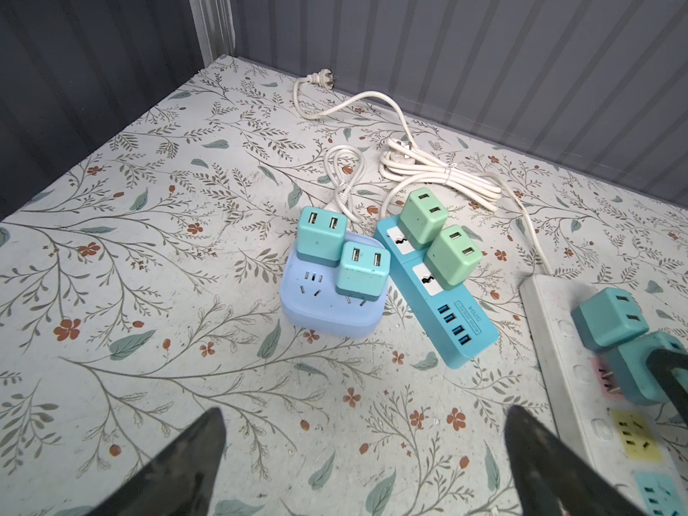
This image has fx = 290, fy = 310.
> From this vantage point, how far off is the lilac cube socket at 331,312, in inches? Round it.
That's 10 in.
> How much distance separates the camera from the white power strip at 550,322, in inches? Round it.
Close to 11 in.
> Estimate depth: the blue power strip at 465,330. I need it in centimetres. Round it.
Approximately 26 cm.
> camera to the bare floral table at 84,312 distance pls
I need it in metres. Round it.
I'd estimate 0.26 m.
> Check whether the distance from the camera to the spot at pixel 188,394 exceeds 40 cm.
No.
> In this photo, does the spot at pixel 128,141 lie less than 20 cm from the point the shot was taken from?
No.
